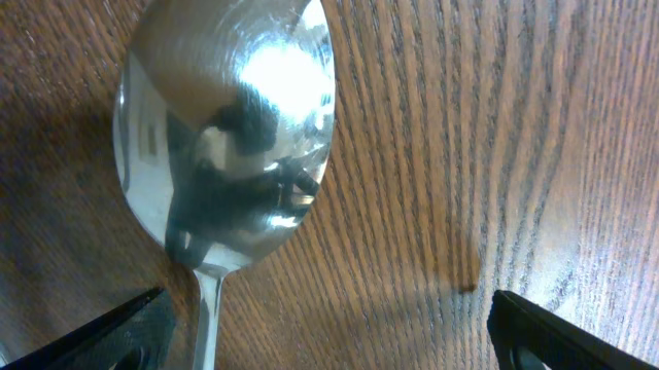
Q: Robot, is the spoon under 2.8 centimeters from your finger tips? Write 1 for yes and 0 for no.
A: 0
